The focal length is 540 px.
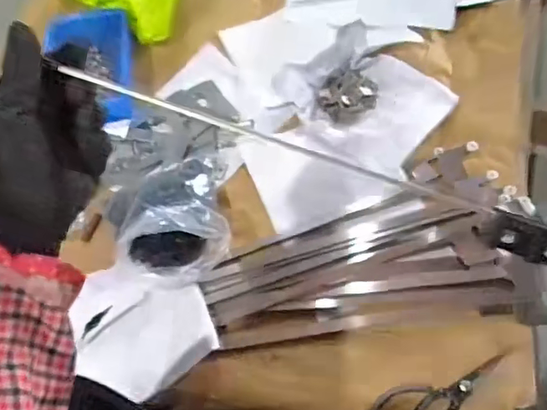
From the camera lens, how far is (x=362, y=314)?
0.698m

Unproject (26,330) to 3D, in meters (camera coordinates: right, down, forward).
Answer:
(-0.134, 0.068, 0.293)

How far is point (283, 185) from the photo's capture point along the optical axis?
0.758m

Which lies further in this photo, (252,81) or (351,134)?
(252,81)

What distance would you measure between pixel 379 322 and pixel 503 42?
50.3 centimetres

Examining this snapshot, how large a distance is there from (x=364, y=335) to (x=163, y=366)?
0.258m

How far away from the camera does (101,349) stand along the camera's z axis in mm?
682

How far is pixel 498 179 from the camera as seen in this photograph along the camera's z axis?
2.493 ft

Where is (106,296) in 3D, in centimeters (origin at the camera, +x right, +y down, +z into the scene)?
(-21.6, 11.9, 69.9)

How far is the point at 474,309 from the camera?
67.7cm

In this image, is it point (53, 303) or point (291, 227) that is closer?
point (53, 303)

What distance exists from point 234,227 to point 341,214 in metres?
0.157

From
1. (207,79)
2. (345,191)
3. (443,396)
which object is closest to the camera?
(443,396)

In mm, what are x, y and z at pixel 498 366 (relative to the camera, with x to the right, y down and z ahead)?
(273, 195, 654)

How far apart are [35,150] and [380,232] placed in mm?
516

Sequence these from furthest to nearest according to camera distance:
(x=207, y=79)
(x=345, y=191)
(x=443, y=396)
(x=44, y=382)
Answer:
(x=207, y=79)
(x=345, y=191)
(x=443, y=396)
(x=44, y=382)

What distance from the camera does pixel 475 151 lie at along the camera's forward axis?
2.625 feet

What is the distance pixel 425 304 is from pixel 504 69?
16.22 inches

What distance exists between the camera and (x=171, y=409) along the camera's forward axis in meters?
0.653

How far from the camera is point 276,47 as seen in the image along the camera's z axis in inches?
36.50

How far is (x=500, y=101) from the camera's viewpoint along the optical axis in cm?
83.9

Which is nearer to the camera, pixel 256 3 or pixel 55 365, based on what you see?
pixel 55 365

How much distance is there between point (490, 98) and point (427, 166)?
0.173m
